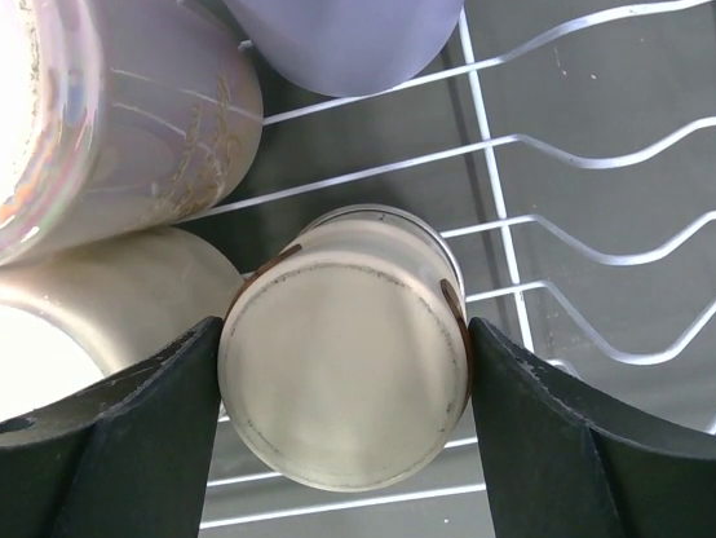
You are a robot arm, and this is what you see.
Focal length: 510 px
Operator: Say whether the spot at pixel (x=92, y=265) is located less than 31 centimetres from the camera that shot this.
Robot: Yep.
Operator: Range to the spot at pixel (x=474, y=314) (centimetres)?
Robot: ~22.6 centimetres.
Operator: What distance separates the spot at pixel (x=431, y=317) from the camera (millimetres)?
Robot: ~122 millimetres.
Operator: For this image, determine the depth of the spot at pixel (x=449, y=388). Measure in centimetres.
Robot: ~12.5 centimetres.
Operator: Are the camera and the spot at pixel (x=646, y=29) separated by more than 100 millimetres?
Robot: Yep.
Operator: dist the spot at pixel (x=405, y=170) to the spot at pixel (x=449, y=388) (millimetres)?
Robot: ~119 millimetres.
